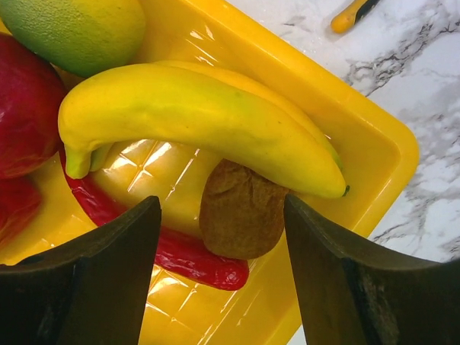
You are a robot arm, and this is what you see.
Measured sideways from the fingers, the position of the red fruit at (27, 91) is 9.1 centimeters left.
Compared with the jaws, the rigid yellow tray at (193, 25) is off to the left.
